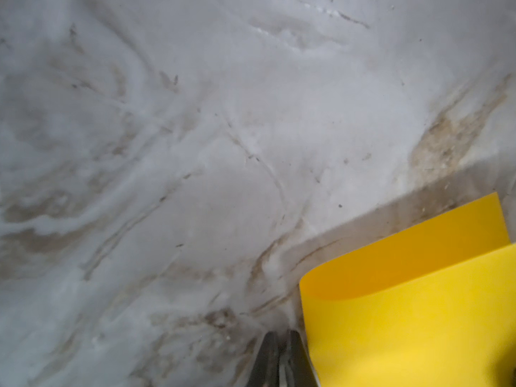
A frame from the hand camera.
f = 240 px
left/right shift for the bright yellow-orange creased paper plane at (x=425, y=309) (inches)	right by 2.3
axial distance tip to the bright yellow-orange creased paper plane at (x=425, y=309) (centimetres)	0.8
